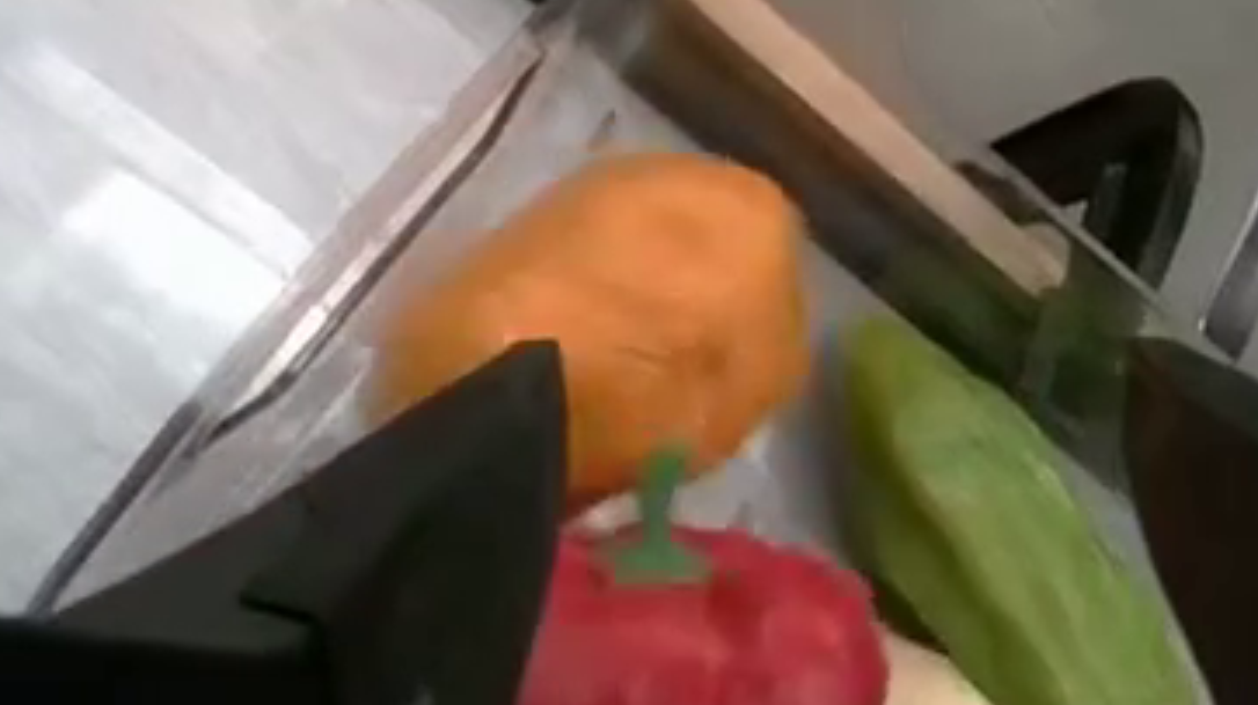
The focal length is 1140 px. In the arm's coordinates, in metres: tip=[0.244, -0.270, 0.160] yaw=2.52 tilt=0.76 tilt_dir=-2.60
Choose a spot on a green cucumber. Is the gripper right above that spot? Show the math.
Green cucumber: pixel (988, 560)
Spot straight below the gripper: (598, 478)
Gap right in the picture ~ 0.088 m
Gap up in the picture ~ -0.012 m
Picture right, in the arm's axes = (cos(yaw), sin(yaw)) = (cos(2.52), sin(2.52)) = (-0.813, 0.582)
Picture up, in the arm's axes = (-sin(yaw), cos(yaw)) = (-0.582, -0.813)
Move = gap right * picture right + gap up * picture up = 0.088 * (-0.813, 0.582) + (-0.012) * (-0.582, -0.813) = (-0.065, 0.061) m
Goal = tip + move = (0.244, -0.270) + (-0.065, 0.061) = (0.179, -0.209) m
Distance to move = sqrt((-0.065)**2 + 0.061**2) = 0.089 m
Lined up (within 0.02 m)? 0.089 >= 0.02, so no
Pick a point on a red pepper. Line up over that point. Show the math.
Red pepper: pixel (696, 678)
Spot straight below the gripper: (598, 478)
Gap right in the picture ~ 0.009 m
Gap up in the picture ~ -0.030 m
Picture right, in the arm's axes = (cos(yaw), sin(yaw)) = (cos(2.52), sin(2.52)) = (-0.813, 0.582)
Picture up, in the arm's axes = (-sin(yaw), cos(yaw)) = (-0.582, -0.813)
Move = gap right * picture right + gap up * picture up = 0.009 * (-0.813, 0.582) + (-0.030) * (-0.582, -0.813) = (0.010, 0.030) m
Goal = tip + move = (0.244, -0.270) + (0.010, 0.030) = (0.254, -0.240) m
Distance to move = sqrt(0.010**2 + 0.030**2) = 0.032 m
Lined up to begin with (within 0.02 m)? 0.032 >= 0.02, so no
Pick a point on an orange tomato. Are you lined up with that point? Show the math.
Orange tomato: pixel (606, 331)
Spot straight below the gripper: (598, 478)
Gap right in the picture ~ 0.000 m
Gap up in the picture ~ 0.024 m
Picture right, in the arm's axes = (cos(yaw), sin(yaw)) = (cos(2.52), sin(2.52)) = (-0.813, 0.582)
Picture up, in the arm's axes = (-sin(yaw), cos(yaw)) = (-0.582, -0.813)
Move = gap right * picture right + gap up * picture up = 0.000 * (-0.813, 0.582) + 0.024 * (-0.582, -0.813) = (-0.014, -0.020) m
Goal = tip + move = (0.244, -0.270) + (-0.014, -0.020) = (0.230, -0.290) m
Distance to move = sqrt((-0.014)**2 + (-0.020)**2) = 0.024 m
Lined up (within 0.02 m)? 0.024 >= 0.02, so no
